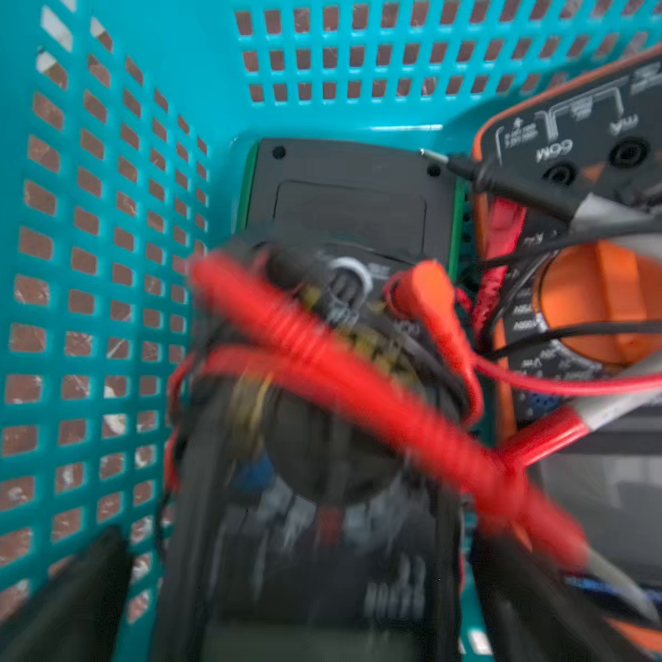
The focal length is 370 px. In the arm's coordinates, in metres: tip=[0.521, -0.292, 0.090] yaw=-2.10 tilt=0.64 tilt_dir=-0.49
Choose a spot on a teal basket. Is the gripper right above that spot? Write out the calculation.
Teal basket: pixel (79, 118)
Where the gripper would land: (301, 538)
Gap right in the image ~ -0.057 m
Gap up in the image ~ 0.102 m
Image right, in the arm's axes = (cos(yaw), sin(yaw)) = (cos(-2.10), sin(-2.10)) = (-0.505, -0.863)
Image up, in the arm's axes = (-sin(yaw), cos(yaw)) = (0.863, -0.505)
Move = gap right * image right + gap up * image up = -0.057 * (-0.505, -0.863) + 0.102 * (0.863, -0.505) = (0.117, -0.002) m
Goal = tip + move = (0.521, -0.292) + (0.117, -0.002) = (0.638, -0.294) m
Distance to move = sqrt(0.117**2 + (-0.002)**2) = 0.117 m
Lined up (within 0.02 m)? 0.117 >= 0.02, so no
